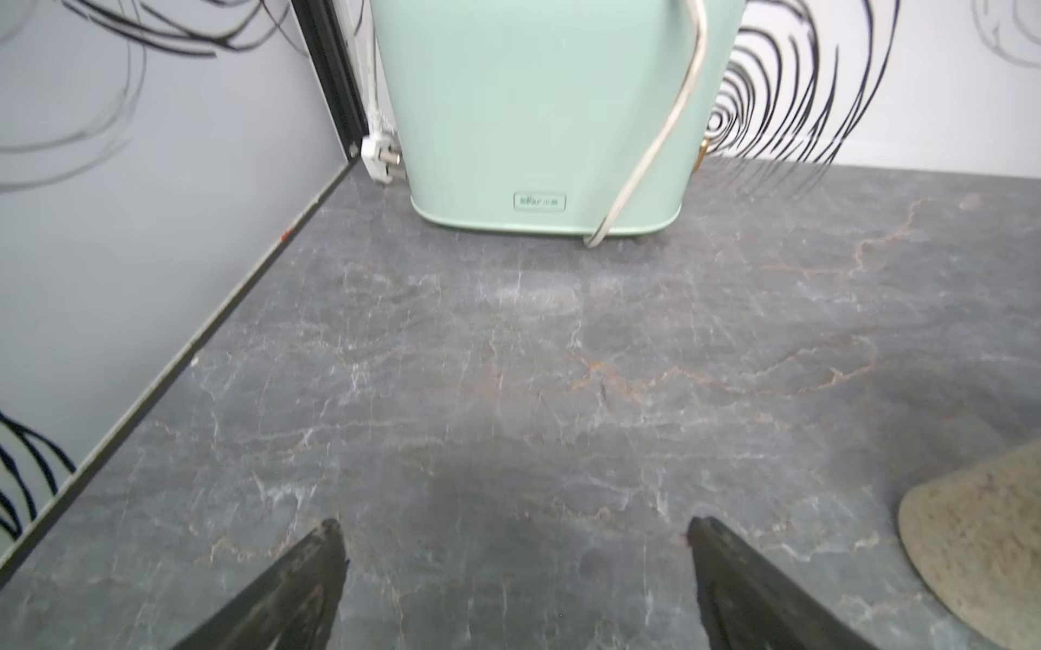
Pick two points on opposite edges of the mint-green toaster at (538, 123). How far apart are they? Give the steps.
Actual size: about 26.4 cm
Endpoints: (370, 123), (707, 123)
Apparent size = 707 - 370 = 337 px
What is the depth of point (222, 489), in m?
0.190
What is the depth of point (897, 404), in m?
0.216
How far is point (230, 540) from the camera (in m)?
0.175
